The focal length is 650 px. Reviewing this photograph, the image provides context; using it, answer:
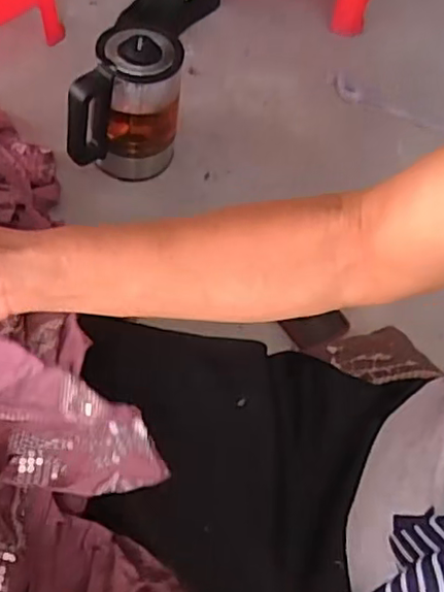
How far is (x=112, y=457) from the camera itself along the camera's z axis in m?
0.421

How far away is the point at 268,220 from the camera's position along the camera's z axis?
36.8cm

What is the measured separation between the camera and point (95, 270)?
331 millimetres

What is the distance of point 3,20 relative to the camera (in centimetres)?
98.6

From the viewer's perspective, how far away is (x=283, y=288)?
0.380 m

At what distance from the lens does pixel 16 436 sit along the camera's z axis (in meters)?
0.435

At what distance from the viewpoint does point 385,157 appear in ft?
3.507

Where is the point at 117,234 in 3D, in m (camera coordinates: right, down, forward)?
(-0.057, -0.034, 0.341)

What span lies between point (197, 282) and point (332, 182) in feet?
2.465

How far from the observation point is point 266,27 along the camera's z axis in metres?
1.196

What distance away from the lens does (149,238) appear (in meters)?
0.345

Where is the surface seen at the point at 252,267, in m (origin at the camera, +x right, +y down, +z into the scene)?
(0.015, -0.017, 0.364)

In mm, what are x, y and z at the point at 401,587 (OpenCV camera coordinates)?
(73, 121, 292)
